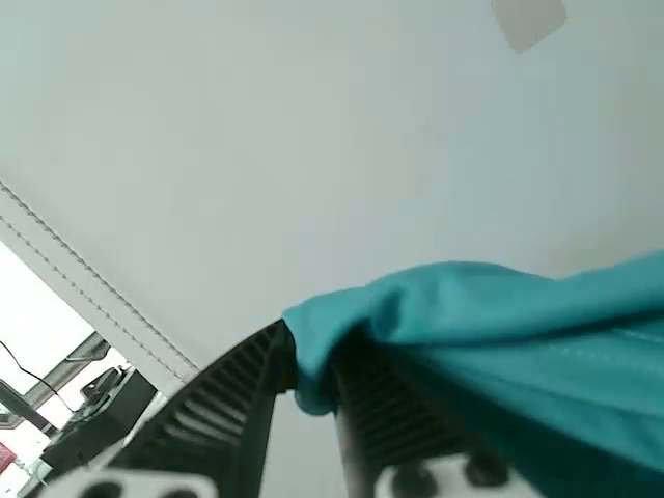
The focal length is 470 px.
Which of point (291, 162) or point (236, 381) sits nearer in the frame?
point (236, 381)

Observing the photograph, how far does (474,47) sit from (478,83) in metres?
0.04

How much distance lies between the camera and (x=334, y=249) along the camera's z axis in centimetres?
59.9

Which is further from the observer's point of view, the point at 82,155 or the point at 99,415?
the point at 99,415

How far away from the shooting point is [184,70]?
55.0 centimetres

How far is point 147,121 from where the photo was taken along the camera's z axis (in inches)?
22.45

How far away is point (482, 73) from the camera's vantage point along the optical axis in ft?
1.74

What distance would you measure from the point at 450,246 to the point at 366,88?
217 mm

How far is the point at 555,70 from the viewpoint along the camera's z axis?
1.726ft

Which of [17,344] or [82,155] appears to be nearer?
[82,155]

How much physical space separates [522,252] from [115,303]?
21.02 inches

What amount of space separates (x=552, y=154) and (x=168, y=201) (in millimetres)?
471

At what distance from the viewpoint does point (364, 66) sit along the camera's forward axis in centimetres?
53.6

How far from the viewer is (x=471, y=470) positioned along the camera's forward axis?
0.248 ft

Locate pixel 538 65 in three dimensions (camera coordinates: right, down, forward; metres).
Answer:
(0.234, -0.206, 0.527)

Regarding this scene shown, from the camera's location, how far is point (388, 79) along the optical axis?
0.54 m

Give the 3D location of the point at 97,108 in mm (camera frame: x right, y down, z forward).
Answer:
(-282, -172, 570)
